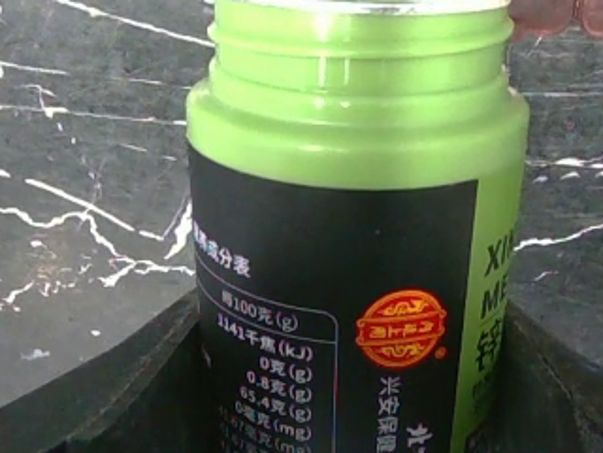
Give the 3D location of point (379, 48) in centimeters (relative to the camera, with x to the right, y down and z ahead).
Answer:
(0.9, -2.0, 8.4)

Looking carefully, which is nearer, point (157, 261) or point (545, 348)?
point (545, 348)

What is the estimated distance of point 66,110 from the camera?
0.180 metres

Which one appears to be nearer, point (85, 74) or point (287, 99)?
point (287, 99)

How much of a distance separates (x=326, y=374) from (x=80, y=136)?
0.359 feet

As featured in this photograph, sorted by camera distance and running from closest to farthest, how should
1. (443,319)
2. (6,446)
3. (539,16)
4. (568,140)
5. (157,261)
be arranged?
(6,446), (443,319), (539,16), (568,140), (157,261)

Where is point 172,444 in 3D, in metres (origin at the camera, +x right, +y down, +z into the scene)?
(-0.018, 0.030, 0.105)

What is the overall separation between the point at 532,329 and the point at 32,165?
0.427ft

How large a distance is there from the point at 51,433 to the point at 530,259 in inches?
5.42

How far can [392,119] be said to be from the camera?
0.086 m

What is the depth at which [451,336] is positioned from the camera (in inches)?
3.92

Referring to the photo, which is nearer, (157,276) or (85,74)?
(85,74)

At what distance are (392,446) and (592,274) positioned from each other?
0.349 feet

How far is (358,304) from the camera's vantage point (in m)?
0.094

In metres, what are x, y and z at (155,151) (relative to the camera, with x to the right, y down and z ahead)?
(-0.035, -0.018, 0.183)

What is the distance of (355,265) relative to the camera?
92 mm

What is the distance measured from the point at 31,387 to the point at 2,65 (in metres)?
0.095

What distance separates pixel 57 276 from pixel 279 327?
0.397 ft

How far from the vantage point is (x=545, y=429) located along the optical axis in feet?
0.304

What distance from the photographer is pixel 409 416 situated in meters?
0.102

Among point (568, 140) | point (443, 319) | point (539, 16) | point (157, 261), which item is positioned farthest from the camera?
point (157, 261)

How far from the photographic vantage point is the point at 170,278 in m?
0.199

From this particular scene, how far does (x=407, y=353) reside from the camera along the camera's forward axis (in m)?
0.098
